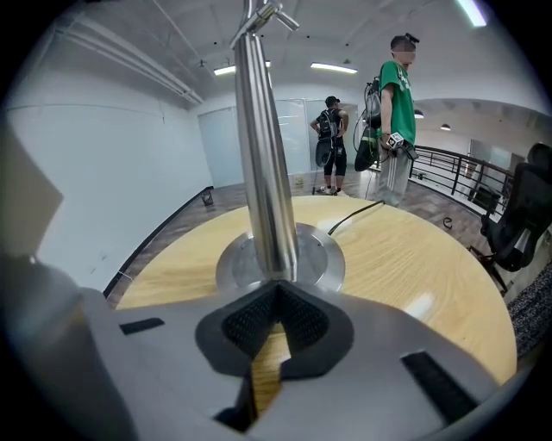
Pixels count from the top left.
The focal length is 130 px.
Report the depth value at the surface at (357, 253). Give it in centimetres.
17.3
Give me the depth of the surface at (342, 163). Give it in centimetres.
180.6
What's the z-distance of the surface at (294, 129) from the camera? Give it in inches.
144.2
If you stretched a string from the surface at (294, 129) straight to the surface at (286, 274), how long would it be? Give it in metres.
4.548
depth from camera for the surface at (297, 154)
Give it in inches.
158.7
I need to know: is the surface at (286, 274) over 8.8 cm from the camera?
yes
